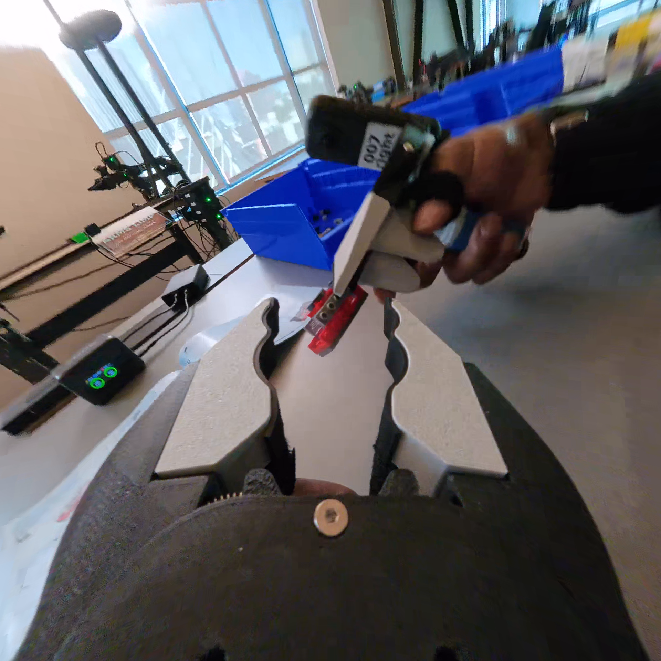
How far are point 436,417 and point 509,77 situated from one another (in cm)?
85.3

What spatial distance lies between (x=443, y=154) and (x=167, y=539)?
228 mm

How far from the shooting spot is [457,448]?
0.066 m

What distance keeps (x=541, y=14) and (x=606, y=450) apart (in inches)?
201.91

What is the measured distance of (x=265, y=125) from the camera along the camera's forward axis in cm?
315.8

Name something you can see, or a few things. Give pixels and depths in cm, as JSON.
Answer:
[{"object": "assembly", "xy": [336, 323], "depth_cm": 16.1}, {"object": "blue bin", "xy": [282, 229], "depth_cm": 40.3}, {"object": "grey table", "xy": [329, 411], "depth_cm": 22.0}]

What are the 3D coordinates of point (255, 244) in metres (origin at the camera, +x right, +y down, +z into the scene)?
(-0.143, -0.165, 0.531)

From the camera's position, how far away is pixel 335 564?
4.5 centimetres

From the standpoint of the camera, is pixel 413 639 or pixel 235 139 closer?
pixel 413 639

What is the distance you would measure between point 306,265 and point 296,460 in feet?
1.042

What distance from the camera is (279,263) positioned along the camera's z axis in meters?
0.500

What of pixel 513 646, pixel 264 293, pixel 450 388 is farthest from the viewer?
pixel 264 293

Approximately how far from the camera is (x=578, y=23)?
3815mm

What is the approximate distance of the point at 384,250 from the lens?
6.76 inches

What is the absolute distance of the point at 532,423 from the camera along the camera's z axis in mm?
160

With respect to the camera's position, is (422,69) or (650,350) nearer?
(650,350)

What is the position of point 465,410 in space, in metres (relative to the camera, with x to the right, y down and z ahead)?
(0.036, 0.022, 0.075)

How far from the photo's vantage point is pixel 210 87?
265.8 cm
